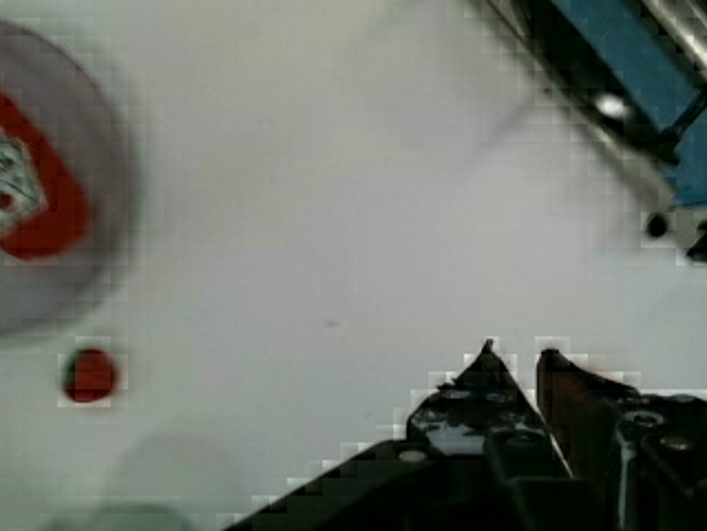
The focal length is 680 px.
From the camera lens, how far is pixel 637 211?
1.634 ft

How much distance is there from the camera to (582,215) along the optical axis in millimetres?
500

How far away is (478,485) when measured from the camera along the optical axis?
10.6cm

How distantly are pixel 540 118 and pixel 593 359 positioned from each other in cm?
18.4

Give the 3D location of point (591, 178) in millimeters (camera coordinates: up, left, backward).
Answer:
(65, -177, -498)

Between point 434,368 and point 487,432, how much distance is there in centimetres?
39.2

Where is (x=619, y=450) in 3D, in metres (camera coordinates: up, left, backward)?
(-0.035, -0.051, -0.128)

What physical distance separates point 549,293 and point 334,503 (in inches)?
17.18

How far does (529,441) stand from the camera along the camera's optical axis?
111 millimetres

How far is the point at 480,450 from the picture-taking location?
11.2 cm

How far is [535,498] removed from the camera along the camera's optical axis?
81 millimetres

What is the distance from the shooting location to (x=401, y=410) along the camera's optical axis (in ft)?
1.653

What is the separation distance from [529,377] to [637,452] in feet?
1.276

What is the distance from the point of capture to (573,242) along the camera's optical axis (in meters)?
0.501

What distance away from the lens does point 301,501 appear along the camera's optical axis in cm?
9.4

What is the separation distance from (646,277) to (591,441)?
0.399 metres

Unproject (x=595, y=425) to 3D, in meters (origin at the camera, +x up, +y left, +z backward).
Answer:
(-0.033, -0.050, -0.138)
